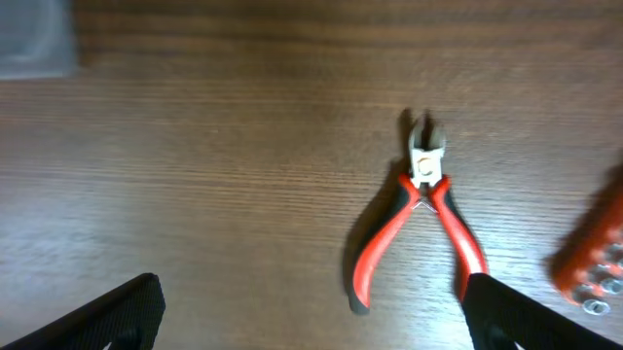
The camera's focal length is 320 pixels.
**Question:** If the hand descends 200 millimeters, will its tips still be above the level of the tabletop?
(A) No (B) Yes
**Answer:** (A)

